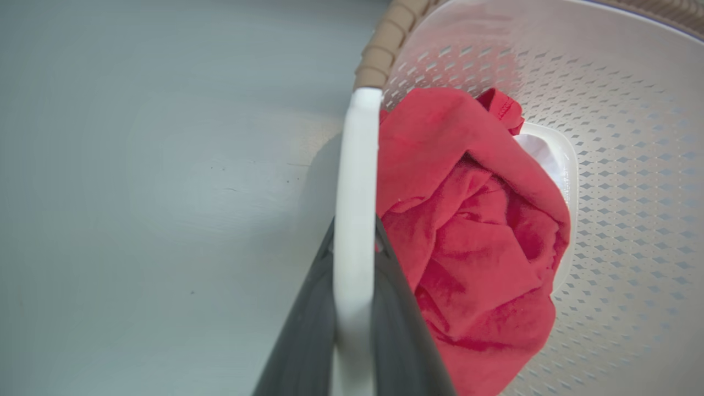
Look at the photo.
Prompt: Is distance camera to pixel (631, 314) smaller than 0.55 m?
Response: yes

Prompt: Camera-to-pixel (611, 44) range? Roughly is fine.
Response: 0.13 m

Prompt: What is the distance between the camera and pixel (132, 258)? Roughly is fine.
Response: 0.20 m

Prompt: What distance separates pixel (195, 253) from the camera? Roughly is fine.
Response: 0.21 m

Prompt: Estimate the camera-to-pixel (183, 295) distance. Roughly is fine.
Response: 0.21 m

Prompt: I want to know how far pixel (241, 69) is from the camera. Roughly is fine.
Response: 0.21 m

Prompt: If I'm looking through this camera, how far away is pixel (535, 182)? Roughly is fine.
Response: 0.14 m

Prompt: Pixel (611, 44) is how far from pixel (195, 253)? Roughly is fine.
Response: 0.30 m

